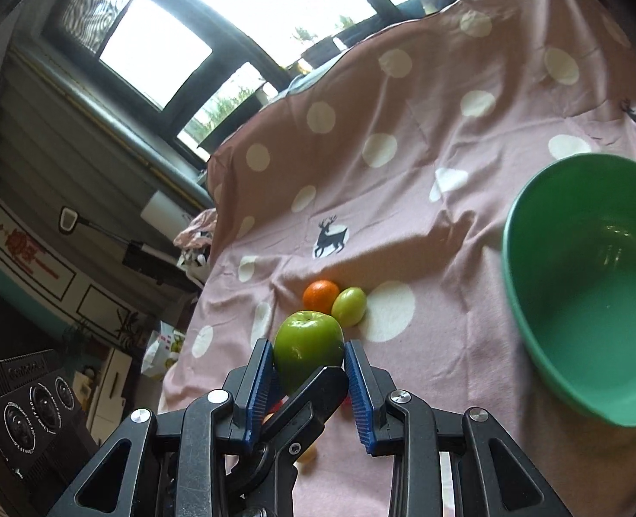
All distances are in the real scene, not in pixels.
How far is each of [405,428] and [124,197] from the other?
160.6cm

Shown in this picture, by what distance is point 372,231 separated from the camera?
349 mm

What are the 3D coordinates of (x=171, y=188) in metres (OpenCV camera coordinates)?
(-0.691, -0.347, 1.109)

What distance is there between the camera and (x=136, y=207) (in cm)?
121.9

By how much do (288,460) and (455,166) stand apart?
0.357 metres

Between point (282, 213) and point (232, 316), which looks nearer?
point (232, 316)

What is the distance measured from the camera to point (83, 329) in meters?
1.443

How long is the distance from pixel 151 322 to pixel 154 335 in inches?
45.64

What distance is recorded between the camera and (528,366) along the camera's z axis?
12.3cm

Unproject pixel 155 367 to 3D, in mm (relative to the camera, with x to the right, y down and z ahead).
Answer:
(-653, 430, 863)

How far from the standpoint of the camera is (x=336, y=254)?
34.5cm

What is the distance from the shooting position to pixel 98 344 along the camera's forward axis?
1.507 meters

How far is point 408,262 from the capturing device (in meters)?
0.271

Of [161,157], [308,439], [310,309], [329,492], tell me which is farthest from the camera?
[161,157]

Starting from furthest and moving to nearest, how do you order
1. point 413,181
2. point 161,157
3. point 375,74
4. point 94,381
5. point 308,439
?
point 94,381 > point 161,157 > point 375,74 > point 413,181 > point 308,439

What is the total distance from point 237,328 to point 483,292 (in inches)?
14.28

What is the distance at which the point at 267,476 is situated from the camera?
57 mm

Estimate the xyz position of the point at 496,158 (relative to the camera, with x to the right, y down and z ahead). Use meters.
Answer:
(0.233, -0.135, 0.273)

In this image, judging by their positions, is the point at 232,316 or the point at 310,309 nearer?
the point at 310,309

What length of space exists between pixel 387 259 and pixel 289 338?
0.659 feet

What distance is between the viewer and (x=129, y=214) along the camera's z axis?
1239 mm

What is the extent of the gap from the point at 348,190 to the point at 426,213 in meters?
0.188

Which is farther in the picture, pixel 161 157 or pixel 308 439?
pixel 161 157
